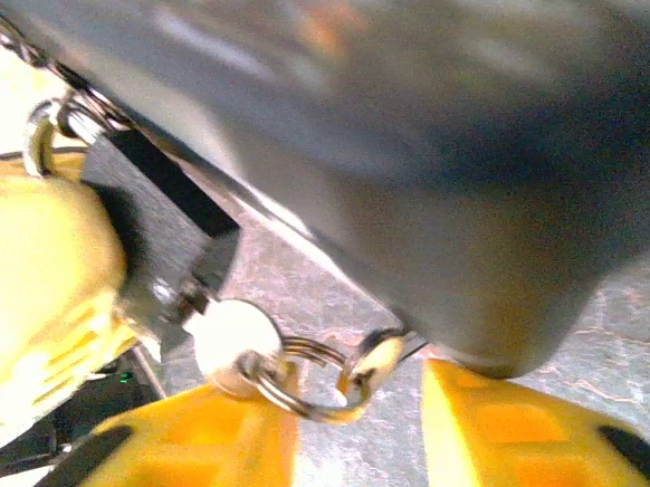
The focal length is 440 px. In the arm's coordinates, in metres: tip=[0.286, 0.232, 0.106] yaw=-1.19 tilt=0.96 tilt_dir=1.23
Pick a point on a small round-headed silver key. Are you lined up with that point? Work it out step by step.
Small round-headed silver key: at (232, 336)
Spot straight below the gripper: (549, 334)
Offset right in the image ≈ 0.000 m
Offset up in the image ≈ 0.012 m
Image right, in the arm's axes = (cos(yaw), sin(yaw)) = (cos(-1.19), sin(-1.19)) = (0.372, -0.928)
Image up, in the arm's axes = (-sin(yaw), cos(yaw)) = (0.928, 0.372)
Move = offset right * image right + offset up * image up = 0.000 * (0.372, -0.928) + 0.012 * (0.928, 0.372) = (0.011, 0.004) m
Target = tip + move = (0.286, 0.232) + (0.011, 0.004) = (0.297, 0.236) m
Distance to move = sqrt(0.011^2 + 0.004^2) = 0.012 m
Lined up (within 0.02 m)? 0.012 < 0.02, so yes
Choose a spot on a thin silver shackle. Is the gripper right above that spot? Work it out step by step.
Thin silver shackle: at (41, 141)
Spot straight below the gripper: (549, 334)
Offset right in the image ≈ -0.025 m
Offset up in the image ≈ 0.047 m
Image right, in the arm's axes = (cos(yaw), sin(yaw)) = (cos(-1.19), sin(-1.19)) = (0.372, -0.928)
Image up, in the arm's axes = (-sin(yaw), cos(yaw)) = (0.928, 0.372)
Move = offset right * image right + offset up * image up = -0.025 * (0.372, -0.928) + 0.047 * (0.928, 0.372) = (0.034, 0.041) m
Target = tip + move = (0.286, 0.232) + (0.034, 0.041) = (0.320, 0.273) m
Distance to move = sqrt(0.034^2 + 0.041^2) = 0.053 m
Lined up (within 0.02 m)? 0.053 >= 0.02, so no
